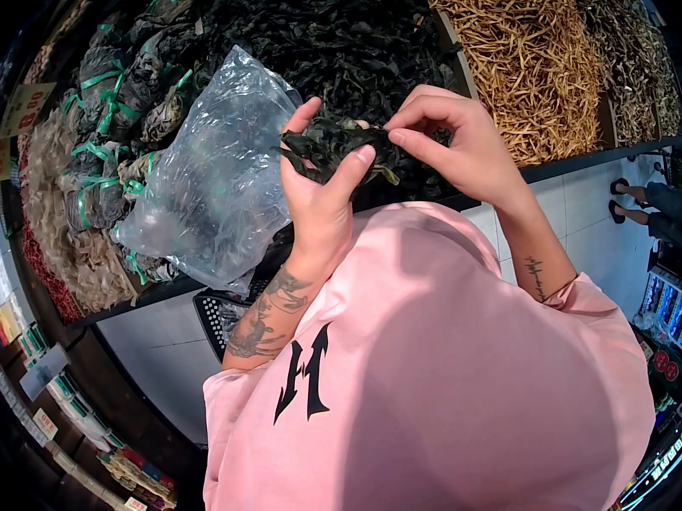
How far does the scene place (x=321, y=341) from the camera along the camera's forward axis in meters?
0.214

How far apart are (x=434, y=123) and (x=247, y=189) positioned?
0.230m

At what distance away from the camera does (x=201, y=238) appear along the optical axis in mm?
386

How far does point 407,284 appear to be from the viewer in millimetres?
232

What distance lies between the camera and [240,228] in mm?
327

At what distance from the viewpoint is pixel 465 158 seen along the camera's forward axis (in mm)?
171

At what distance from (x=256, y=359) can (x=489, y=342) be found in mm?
275

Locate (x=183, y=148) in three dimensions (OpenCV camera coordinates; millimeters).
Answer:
(-194, -128, 257)

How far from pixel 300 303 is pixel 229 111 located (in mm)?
232

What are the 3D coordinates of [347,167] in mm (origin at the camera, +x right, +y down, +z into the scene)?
(5, -69, 196)

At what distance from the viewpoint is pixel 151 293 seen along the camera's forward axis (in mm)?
506

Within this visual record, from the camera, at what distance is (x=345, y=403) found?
0.160 metres

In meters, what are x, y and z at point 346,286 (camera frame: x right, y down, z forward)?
(0.006, 0.032, 0.266)

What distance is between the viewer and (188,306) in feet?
5.400

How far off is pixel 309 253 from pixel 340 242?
0.099 ft

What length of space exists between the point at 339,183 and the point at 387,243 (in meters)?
0.105

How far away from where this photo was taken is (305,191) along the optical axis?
21.8 centimetres

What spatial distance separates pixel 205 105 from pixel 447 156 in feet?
0.859
